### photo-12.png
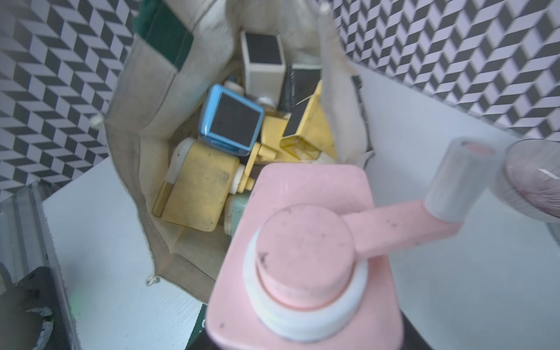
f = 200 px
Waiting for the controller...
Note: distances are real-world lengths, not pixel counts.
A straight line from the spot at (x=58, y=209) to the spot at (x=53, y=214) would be 0.011 m long.
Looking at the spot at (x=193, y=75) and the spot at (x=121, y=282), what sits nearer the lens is the spot at (x=193, y=75).
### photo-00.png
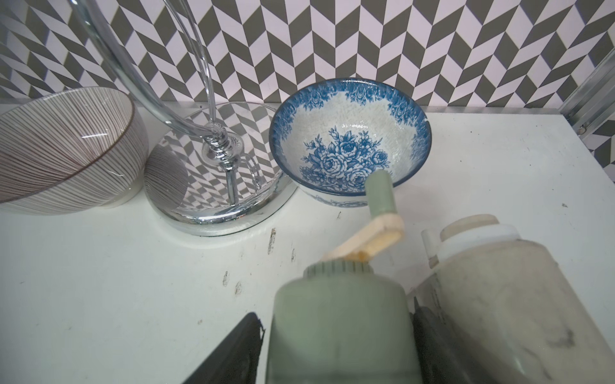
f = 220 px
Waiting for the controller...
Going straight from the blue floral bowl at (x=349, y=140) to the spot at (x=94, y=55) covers 0.316 m.
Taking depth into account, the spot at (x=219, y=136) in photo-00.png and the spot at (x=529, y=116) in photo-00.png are 0.365 m apart.
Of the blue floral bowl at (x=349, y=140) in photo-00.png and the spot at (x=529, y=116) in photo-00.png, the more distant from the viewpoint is the spot at (x=529, y=116) in photo-00.png.
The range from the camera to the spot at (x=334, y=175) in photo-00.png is 0.200 m.
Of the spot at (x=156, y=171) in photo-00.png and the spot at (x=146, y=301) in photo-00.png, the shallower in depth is the spot at (x=146, y=301) in photo-00.png.
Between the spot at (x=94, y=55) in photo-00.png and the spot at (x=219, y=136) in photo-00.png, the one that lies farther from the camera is the spot at (x=94, y=55) in photo-00.png.
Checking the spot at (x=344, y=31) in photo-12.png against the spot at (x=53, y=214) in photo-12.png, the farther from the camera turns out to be the spot at (x=344, y=31) in photo-12.png.
